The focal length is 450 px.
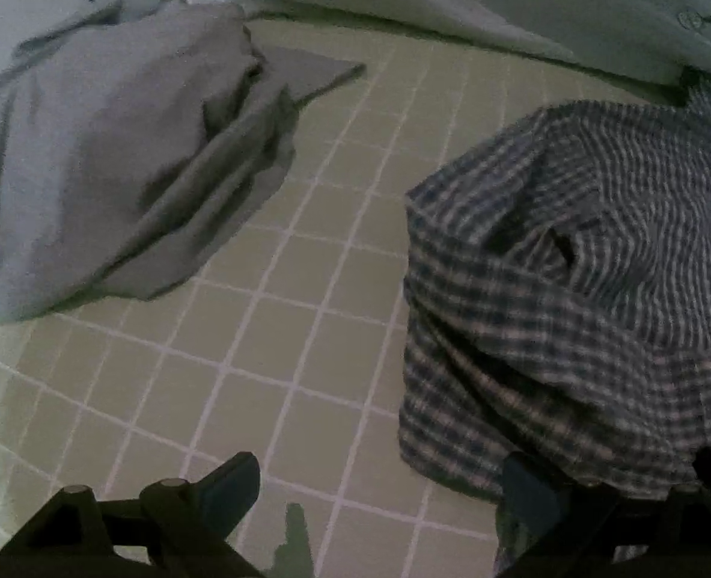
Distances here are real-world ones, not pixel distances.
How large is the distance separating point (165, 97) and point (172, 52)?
2.87 inches

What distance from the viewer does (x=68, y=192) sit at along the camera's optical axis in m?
0.27

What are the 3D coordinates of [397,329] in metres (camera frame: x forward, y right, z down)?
(0.240, 0.023, 0.022)

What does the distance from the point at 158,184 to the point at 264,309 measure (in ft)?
0.40

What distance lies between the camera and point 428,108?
0.36 metres

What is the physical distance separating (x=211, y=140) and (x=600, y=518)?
31.4 cm

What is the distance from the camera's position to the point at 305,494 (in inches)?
7.54

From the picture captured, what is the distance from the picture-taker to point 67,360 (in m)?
0.23

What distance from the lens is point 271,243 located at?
0.910ft

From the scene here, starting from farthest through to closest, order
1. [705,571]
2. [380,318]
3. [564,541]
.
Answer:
[380,318] → [564,541] → [705,571]

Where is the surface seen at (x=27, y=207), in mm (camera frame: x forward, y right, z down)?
(267, -247, -70)

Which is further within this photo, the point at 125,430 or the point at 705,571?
the point at 125,430

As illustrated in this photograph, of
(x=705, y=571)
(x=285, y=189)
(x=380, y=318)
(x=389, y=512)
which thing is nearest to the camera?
(x=705, y=571)

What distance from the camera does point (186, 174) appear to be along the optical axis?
270 millimetres

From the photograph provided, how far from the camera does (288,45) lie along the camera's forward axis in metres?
0.43

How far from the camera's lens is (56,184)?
27.2cm

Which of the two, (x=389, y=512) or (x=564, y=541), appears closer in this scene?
(x=564, y=541)

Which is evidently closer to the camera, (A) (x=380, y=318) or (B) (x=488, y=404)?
(B) (x=488, y=404)

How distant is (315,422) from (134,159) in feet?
0.73

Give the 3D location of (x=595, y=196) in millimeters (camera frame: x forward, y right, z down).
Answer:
(276, 166, -69)

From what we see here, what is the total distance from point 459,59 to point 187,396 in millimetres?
402

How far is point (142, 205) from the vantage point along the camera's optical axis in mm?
276

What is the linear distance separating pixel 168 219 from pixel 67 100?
166 millimetres
